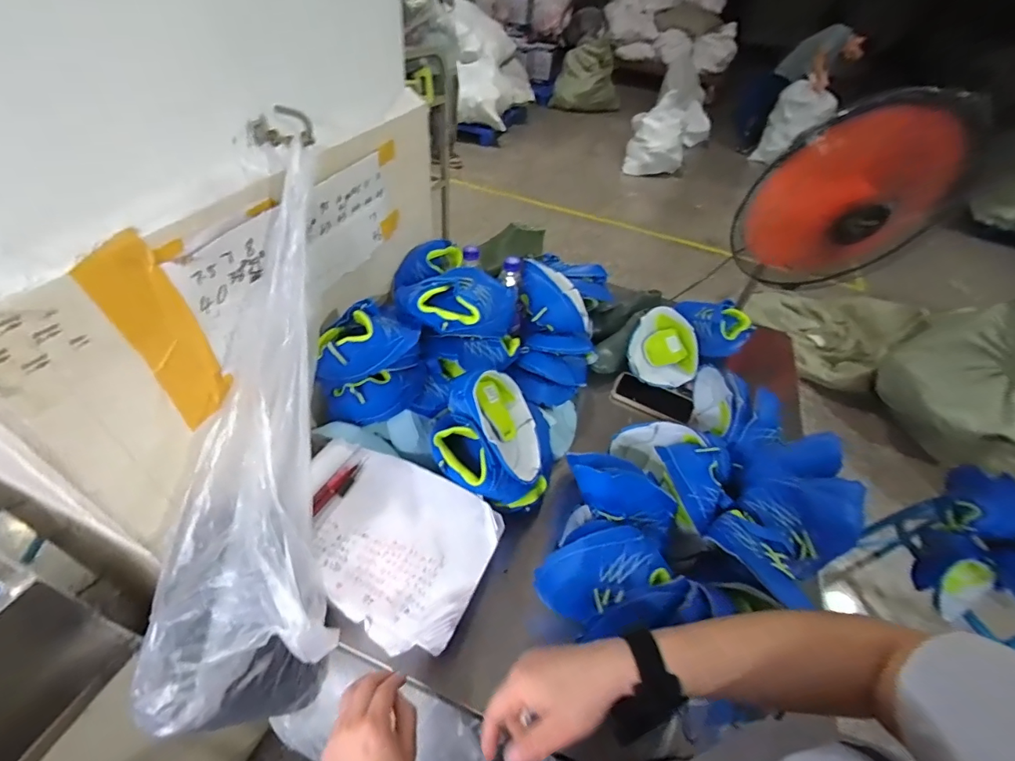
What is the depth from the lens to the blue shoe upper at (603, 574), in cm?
56.2
